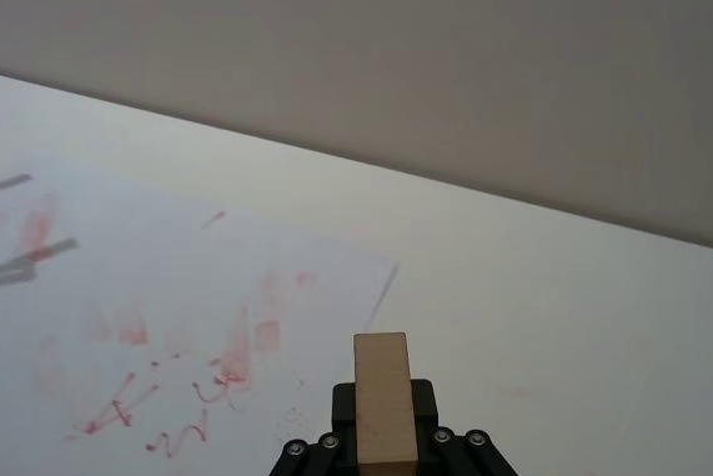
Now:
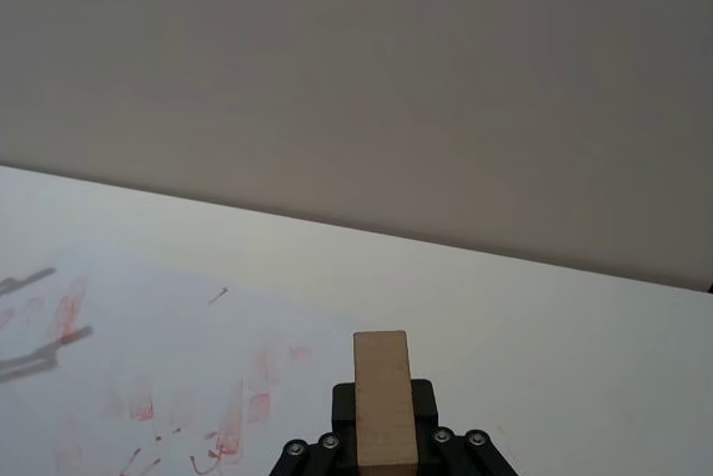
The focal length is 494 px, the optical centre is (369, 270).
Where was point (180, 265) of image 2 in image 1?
[171, 185]
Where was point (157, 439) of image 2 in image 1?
[154, 364]
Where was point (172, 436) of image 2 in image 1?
[171, 362]
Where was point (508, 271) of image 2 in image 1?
[524, 214]
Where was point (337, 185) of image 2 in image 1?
[347, 111]
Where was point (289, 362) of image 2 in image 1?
[297, 292]
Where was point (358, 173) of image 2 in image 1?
[372, 98]
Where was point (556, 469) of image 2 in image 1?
[584, 409]
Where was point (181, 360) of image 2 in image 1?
[177, 283]
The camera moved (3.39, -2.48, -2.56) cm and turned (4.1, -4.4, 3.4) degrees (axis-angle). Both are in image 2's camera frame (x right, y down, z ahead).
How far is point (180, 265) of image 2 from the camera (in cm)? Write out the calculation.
Match in image 1: (171, 185)
Lens distortion: small
Without the rotation = (171, 185) rotated by (-4.1, 4.4, -3.4) degrees = (212, 233)
Parallax in x = 212 − 180 = 32 px
Pixels from centre = 212 − 369 = -157 px
Depth = (focal length × move right − pixels from centre × move ahead) ÷ parallax = (494 × 3.39 − (-157) × (-2.56)) ÷ 32 = (1674.66 − 401.92) ÷ 32 = 1272.74 ÷ 32 = 39.8 cm
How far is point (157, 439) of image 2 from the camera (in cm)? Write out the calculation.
Match in image 1: (154, 364)
Lens distortion: small
Without the rotation = (154, 364) rotated by (-4.1, 4.4, -3.4) degrees = (201, 409)
Parallax in x = 201 − 157 = 44 px
Pixels from centre = 201 − 369 = -168 px
Depth = (focal length × move right − pixels from centre × move ahead) ÷ parallax = (494 × 3.39 − (-168) × (-2.56)) ÷ 44 = (1674.66 − 430.08) ÷ 44 = 1244.58 ÷ 44 = 28.3 cm
